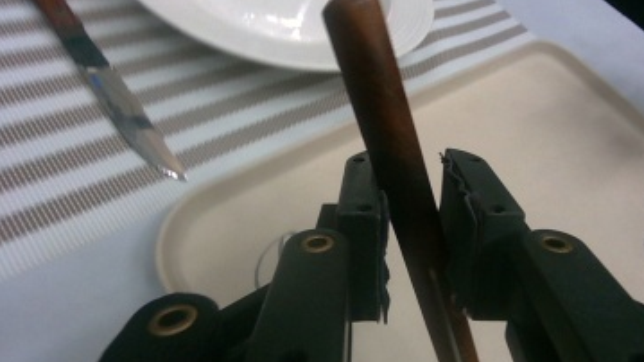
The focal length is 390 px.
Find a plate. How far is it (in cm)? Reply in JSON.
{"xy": [243, 2], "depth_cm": 26.2}
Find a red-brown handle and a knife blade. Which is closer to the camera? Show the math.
Red-brown handle: at (406, 190), depth ≈ 8.5 cm
Knife blade: at (121, 106), depth ≈ 19.4 cm
Comparison: 8.5 < 19.4
Closer: red-brown handle
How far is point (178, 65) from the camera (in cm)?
22.2
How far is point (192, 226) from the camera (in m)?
0.171
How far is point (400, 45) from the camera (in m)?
0.247
